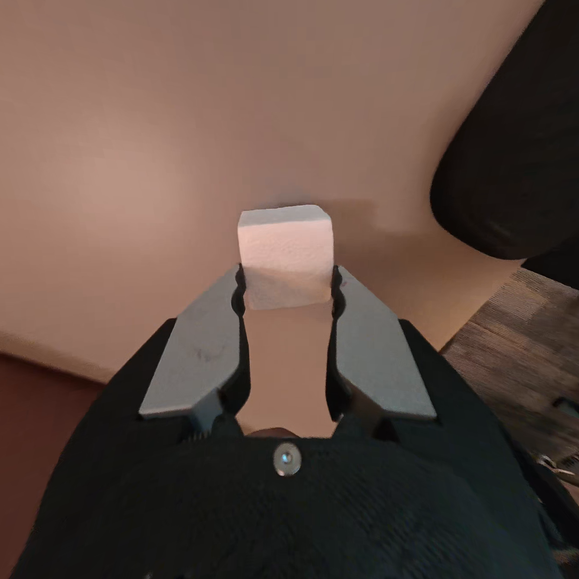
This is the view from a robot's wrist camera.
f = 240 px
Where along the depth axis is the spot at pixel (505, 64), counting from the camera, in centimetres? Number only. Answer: 15.5
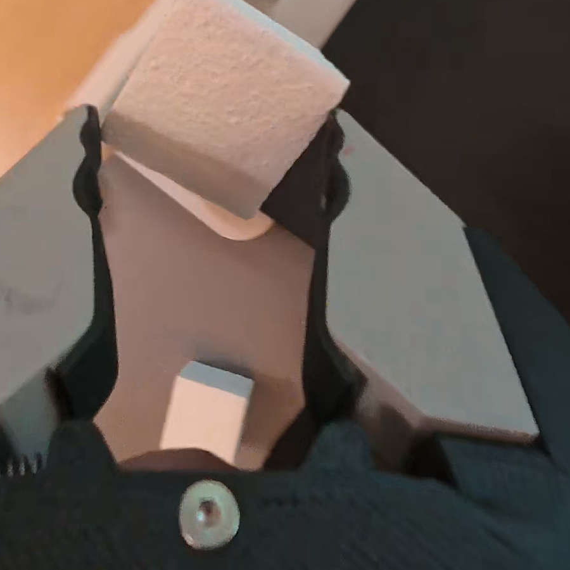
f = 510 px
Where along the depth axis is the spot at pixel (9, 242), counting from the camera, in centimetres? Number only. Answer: 8.2
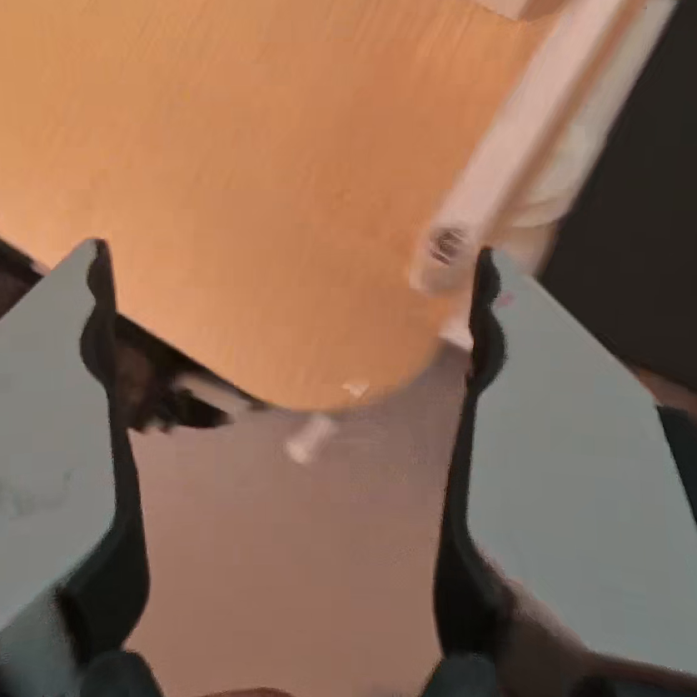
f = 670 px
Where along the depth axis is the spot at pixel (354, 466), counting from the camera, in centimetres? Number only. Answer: 40.9
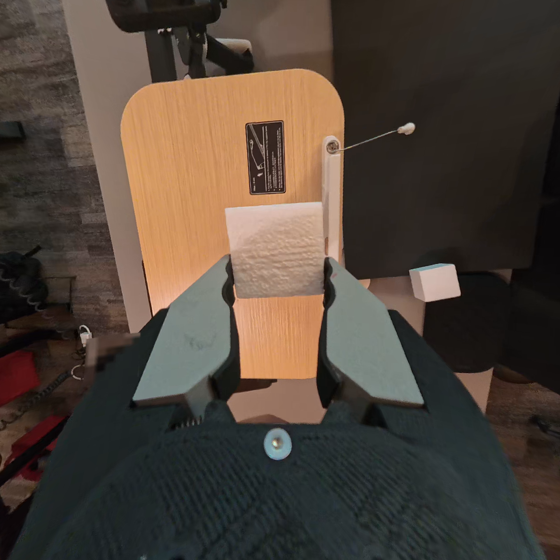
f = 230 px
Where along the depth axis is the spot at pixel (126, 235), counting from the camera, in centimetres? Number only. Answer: 49.4
